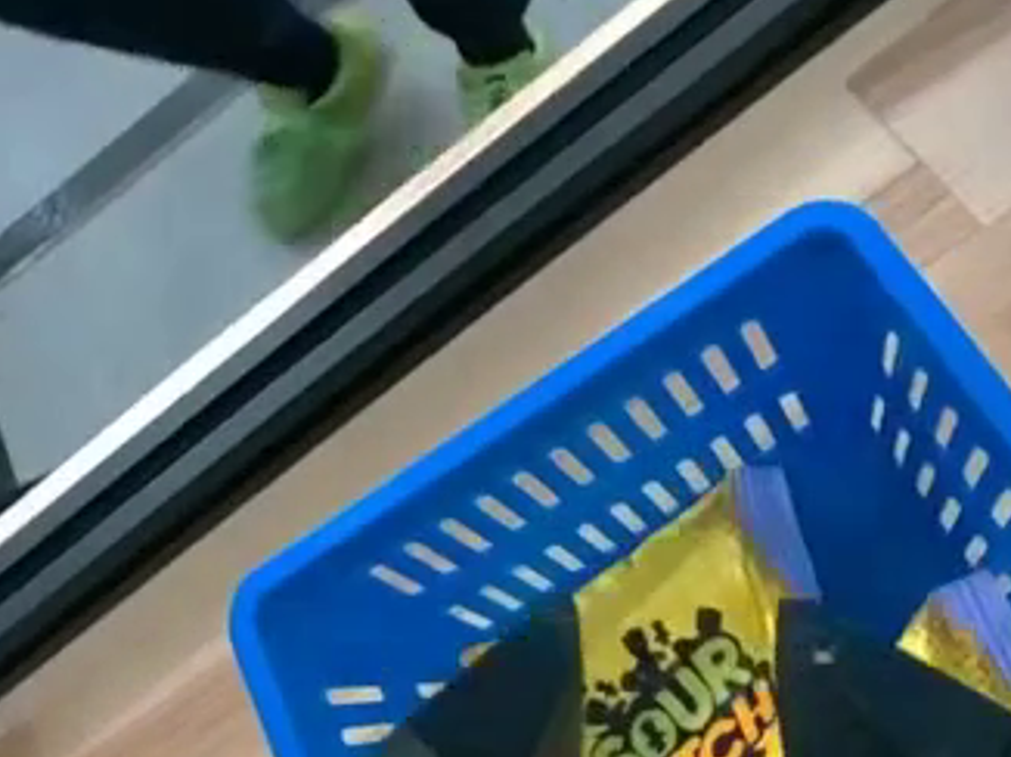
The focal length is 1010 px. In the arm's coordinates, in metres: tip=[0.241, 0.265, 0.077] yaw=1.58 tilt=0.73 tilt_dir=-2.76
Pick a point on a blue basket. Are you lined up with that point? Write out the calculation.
Blue basket: pixel (829, 426)
Going straight down, the gripper lands at: (784, 703)
Offset right in the image ≈ 0.013 m
Offset up in the image ≈ 0.043 m
Image right, in the arm's axes = (cos(yaw), sin(yaw)) = (cos(1.58), sin(1.58)) = (-0.009, 1.000)
Image up, in the arm's axes = (-sin(yaw), cos(yaw)) = (-1.000, -0.009)
Move = offset right × image right + offset up × image up = 0.013 × (-0.009, 1.000) + 0.043 × (-1.000, -0.009) = (-0.043, 0.013) m
Target = tip + move = (0.241, 0.265) + (-0.043, 0.013) = (0.198, 0.278) m
Distance to move = √((-0.043)² + 0.013²) = 0.045 m
Lined up (within 0.02 m)? 0.045 ≥ 0.02, so no
